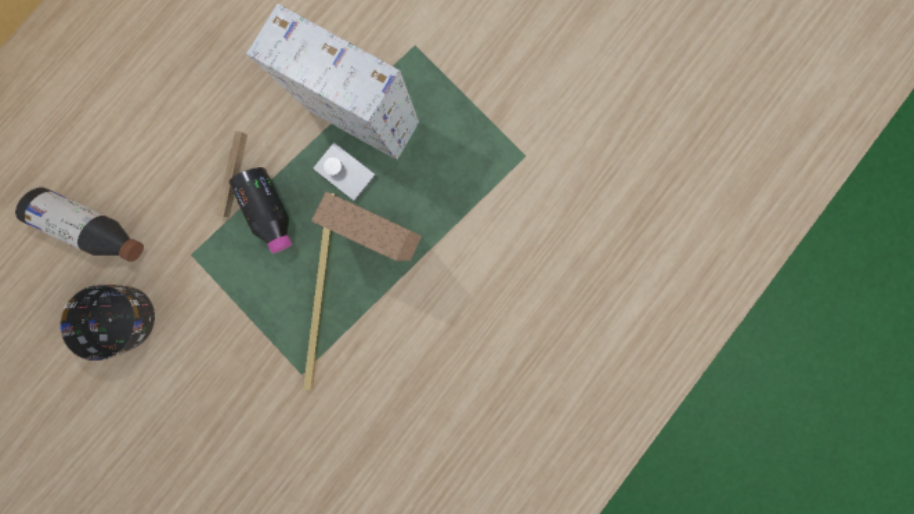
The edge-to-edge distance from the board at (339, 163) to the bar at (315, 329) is 0.9 centimeters.
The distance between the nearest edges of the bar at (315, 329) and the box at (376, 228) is 1.5 centimeters.
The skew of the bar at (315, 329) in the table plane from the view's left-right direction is 84°.
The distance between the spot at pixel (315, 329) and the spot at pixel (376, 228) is 22.4 centimeters.
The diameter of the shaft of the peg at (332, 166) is 2.5 centimeters.
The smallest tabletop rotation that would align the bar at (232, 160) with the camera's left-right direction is 80°.
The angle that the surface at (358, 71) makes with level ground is 0°.
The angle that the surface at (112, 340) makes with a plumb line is 90°.
